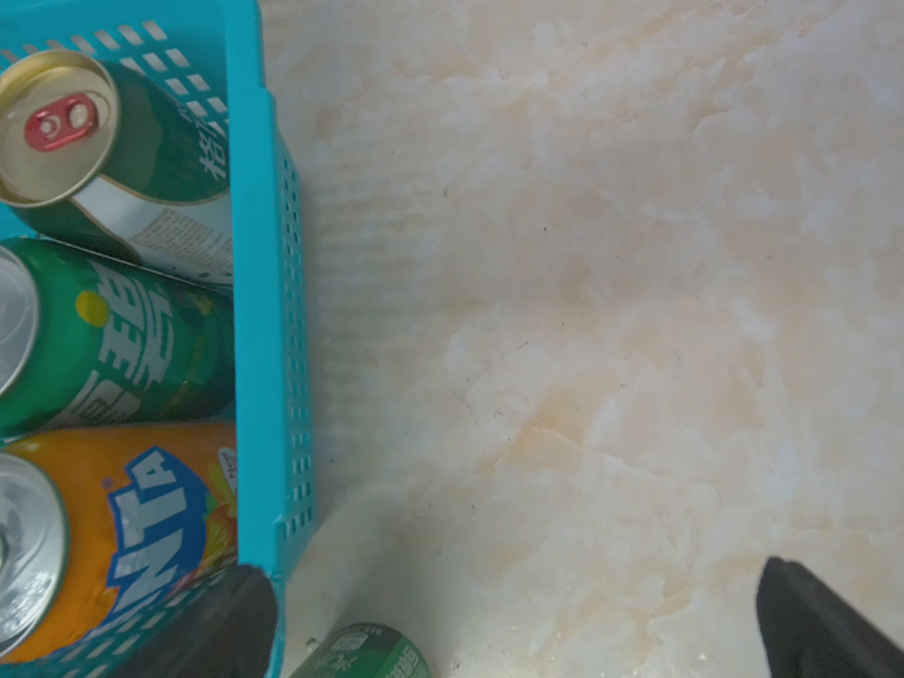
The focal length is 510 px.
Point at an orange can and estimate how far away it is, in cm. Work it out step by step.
Pixel: (68, 529)
Edge pixels: (30, 436), (104, 631)
Span in pixels = √((104 - 30)² + (631 - 436)²) = 209 px
Real span ≈ 6.3 cm
Distance = focal length · real span / span in pixels = 510 · 6.3 / 209 = 15.4 cm
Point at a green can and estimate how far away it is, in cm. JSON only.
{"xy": [28, 335], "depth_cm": 16.0}
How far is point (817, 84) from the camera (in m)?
0.28
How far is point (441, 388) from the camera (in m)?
0.26
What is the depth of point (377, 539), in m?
0.25
